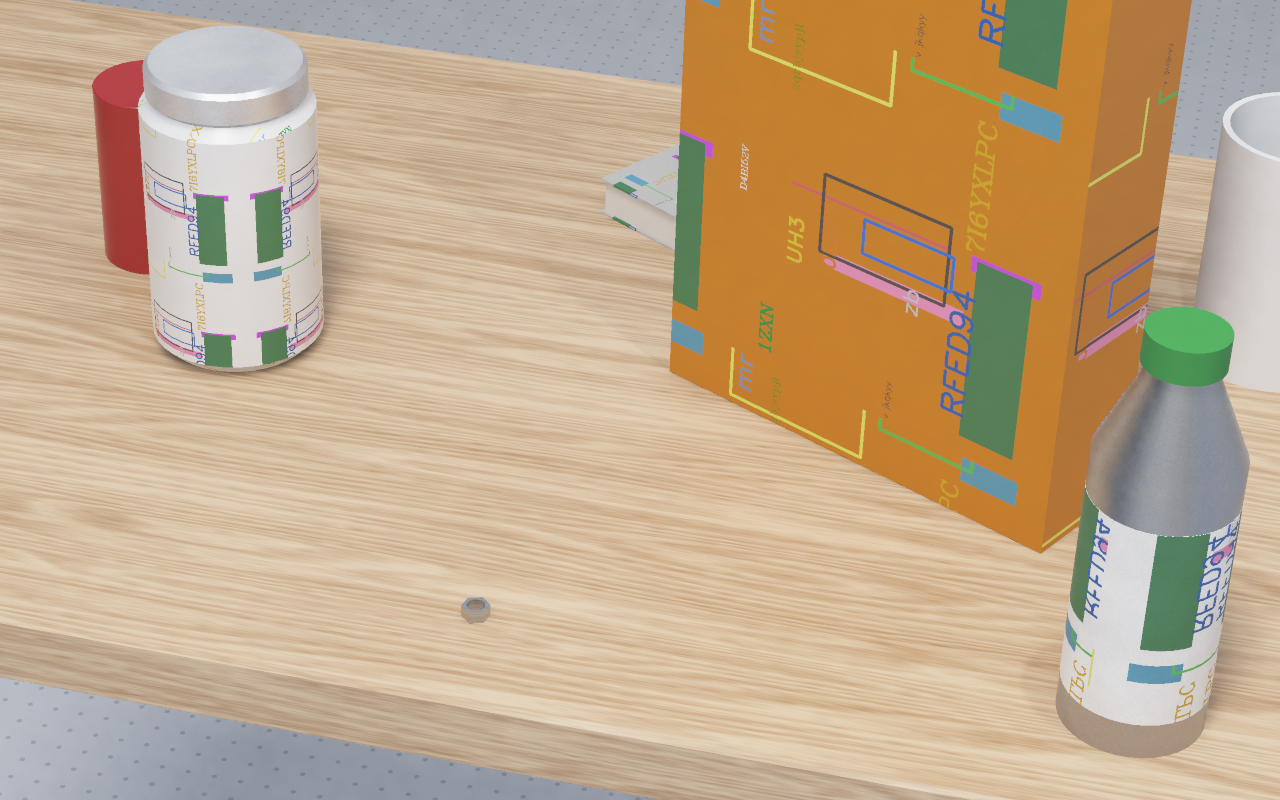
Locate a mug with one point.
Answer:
(1246,241)

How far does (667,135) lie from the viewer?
1435mm

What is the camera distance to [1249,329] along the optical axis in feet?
4.075

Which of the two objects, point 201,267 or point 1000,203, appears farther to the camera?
point 201,267

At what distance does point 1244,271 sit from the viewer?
1.231m

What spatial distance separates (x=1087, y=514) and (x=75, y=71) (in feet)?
2.190

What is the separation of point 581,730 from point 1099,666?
0.610 ft

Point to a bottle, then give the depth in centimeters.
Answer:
(1156,546), 99.6 centimeters

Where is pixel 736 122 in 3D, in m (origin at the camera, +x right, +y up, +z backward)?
(0.038, 0.110, -1.166)

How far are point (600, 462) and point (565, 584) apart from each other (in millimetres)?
85

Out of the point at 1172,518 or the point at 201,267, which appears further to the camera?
the point at 201,267

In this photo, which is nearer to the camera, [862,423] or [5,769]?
[862,423]

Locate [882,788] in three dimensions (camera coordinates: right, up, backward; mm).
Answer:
(86, -137, -1033)

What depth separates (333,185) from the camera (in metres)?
1.382

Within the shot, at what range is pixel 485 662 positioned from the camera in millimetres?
1080

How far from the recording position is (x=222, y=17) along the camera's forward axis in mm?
3640

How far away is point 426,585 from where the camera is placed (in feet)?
3.671

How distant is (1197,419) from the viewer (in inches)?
38.59

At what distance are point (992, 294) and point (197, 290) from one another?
1.096ft
